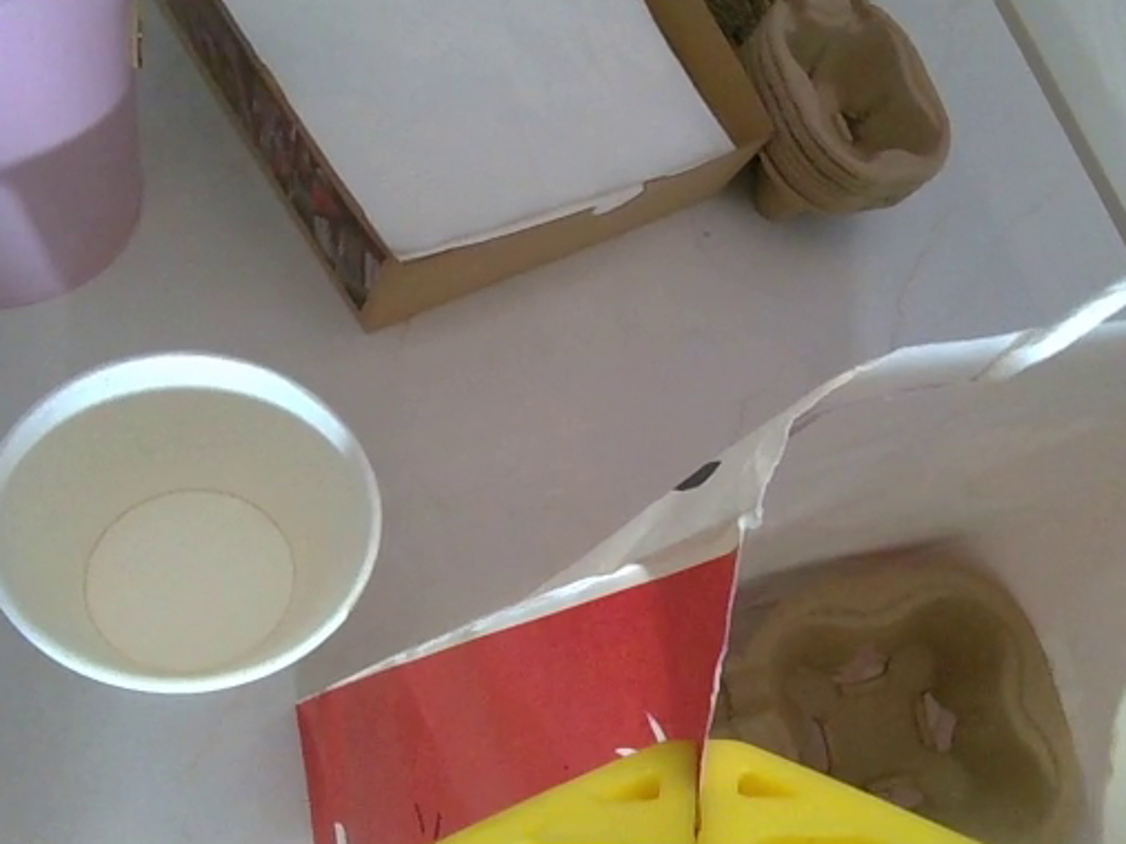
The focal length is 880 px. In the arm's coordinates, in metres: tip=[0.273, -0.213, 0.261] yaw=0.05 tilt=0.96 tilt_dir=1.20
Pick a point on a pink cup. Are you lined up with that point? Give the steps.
Pink cup: at (54, 92)
Going straight down, the gripper lands at: (336, 818)
Gap right in the image ≈ -0.108 m
Gap up in the image ≈ 0.174 m
Image right, in the arm's axes = (cos(yaw), sin(yaw)) = (cos(0.05), sin(0.05)) = (0.999, 0.050)
Image up, in the arm's axes = (-sin(yaw), cos(yaw)) = (-0.050, 0.999)
Move = gap right × image right + gap up × image up = -0.108 × (0.999, 0.050) + 0.174 × (-0.050, 0.999) = (-0.117, 0.168) m
Target = tip + move = (0.273, -0.213) + (-0.117, 0.168) = (0.156, -0.045) m
Distance to move = √((-0.117)² + 0.168²) = 0.205 m
Lined up (within 0.02 m)? 0.205 ≥ 0.02, so no
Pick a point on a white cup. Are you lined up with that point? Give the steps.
White cup: at (183, 509)
Going straight down, the gripper lands at: (336, 818)
Gap right in the image ≈ -0.063 m
Gap up in the image ≈ 0.098 m
Image right, in the arm's axes = (cos(yaw), sin(yaw)) = (cos(0.05), sin(0.05)) = (0.999, 0.050)
Image up, in the arm's axes = (-sin(yaw), cos(yaw)) = (-0.050, 0.999)
Move = gap right × image right + gap up × image up = -0.063 × (0.999, 0.050) + 0.098 × (-0.050, 0.999) = (-0.068, 0.095) m
Target = tip + move = (0.273, -0.213) + (-0.068, 0.095) = (0.205, -0.118) m
Distance to move = √((-0.068)² + 0.095²) = 0.117 m
Lined up (within 0.02 m)? 0.117 ≥ 0.02, so no
